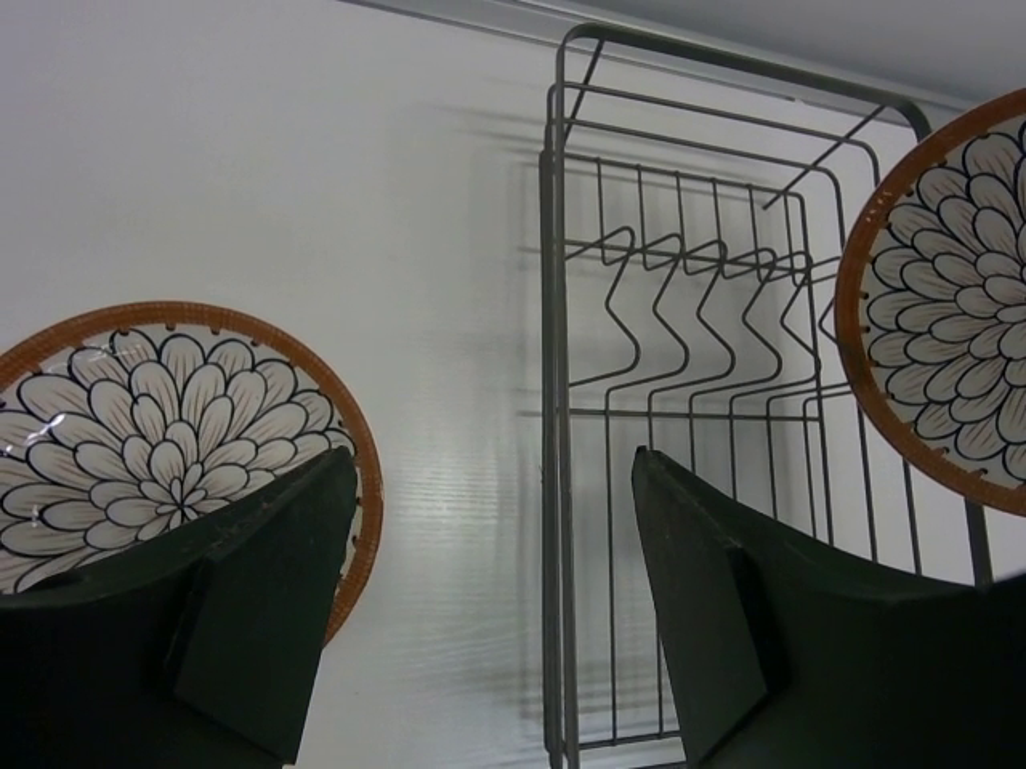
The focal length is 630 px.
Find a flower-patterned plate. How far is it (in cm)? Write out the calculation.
Pixel: (932, 279)
Edge pixels: (930, 136), (930, 475)
Apparent size = 475 - 136 = 339 px
Real size ~ 18.0 cm
Distance = focal length * real size / apparent size = 630 * 18.0 / 339 = 33.5 cm
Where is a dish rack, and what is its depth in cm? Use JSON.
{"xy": [702, 199], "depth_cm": 46.6}
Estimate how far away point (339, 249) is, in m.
0.378
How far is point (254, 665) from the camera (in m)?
0.095
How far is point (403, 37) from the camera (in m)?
0.416
